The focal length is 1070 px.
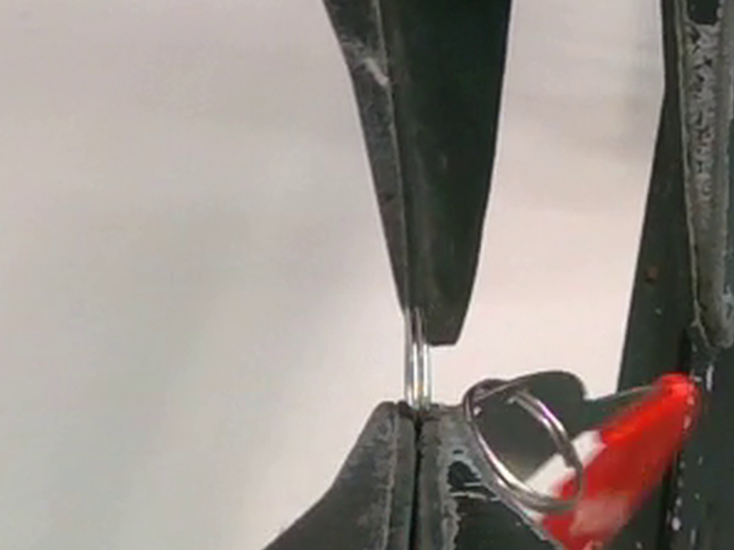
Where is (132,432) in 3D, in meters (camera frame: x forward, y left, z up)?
(0.549, 0.118, -0.080)

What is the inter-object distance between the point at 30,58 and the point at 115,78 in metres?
0.068

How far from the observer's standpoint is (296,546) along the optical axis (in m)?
0.094

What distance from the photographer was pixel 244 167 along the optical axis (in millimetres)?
656

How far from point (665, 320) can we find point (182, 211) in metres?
0.286

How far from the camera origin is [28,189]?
0.666m

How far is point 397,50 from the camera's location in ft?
0.505

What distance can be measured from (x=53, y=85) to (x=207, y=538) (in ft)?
1.170

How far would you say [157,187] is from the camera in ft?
2.142

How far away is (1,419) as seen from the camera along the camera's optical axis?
563 mm

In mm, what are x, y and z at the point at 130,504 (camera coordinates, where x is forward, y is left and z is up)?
(523, 114, -112)

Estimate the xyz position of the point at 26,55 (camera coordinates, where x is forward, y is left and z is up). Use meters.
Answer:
(0.746, 0.232, 0.150)

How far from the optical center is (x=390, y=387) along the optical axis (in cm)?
54.6

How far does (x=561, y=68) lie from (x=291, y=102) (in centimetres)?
17.4

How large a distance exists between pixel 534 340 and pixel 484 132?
1.269 ft

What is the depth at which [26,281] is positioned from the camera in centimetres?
62.1

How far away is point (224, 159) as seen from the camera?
26.07 inches
